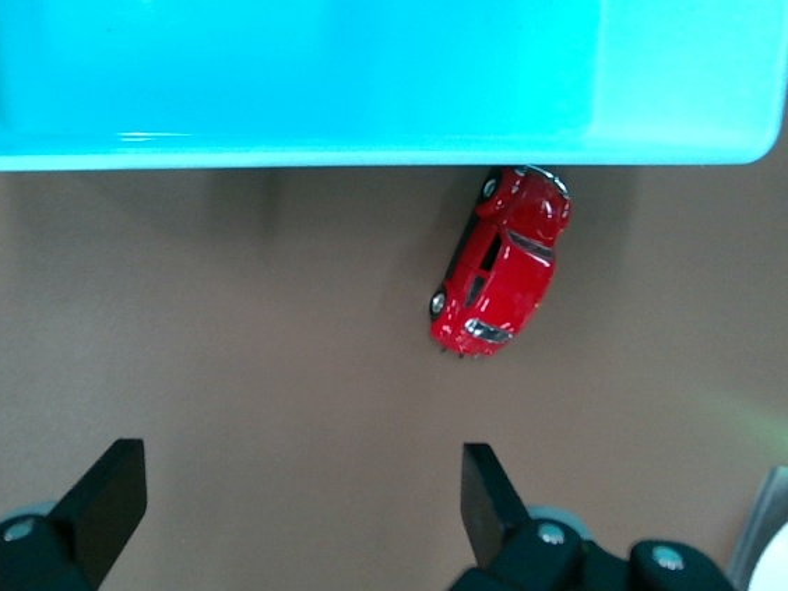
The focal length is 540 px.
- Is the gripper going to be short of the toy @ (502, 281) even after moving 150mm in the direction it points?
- no
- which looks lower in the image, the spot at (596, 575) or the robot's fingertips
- the spot at (596, 575)
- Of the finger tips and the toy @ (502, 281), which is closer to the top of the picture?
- the toy @ (502, 281)
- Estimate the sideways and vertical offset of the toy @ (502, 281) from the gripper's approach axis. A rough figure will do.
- 9cm right, then 4cm up
